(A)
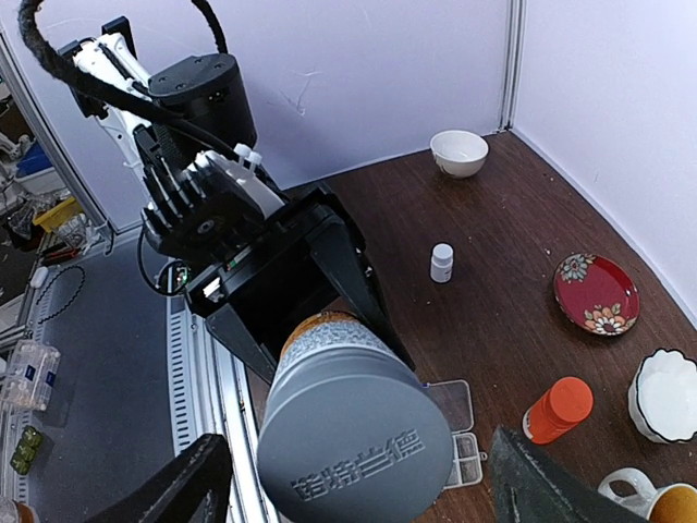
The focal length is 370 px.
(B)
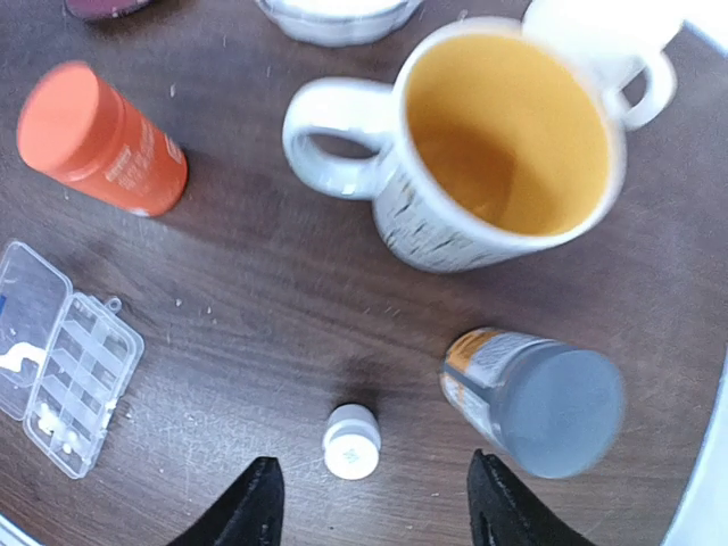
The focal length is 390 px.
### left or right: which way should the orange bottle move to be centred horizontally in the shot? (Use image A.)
Left

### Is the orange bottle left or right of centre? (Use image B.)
Left

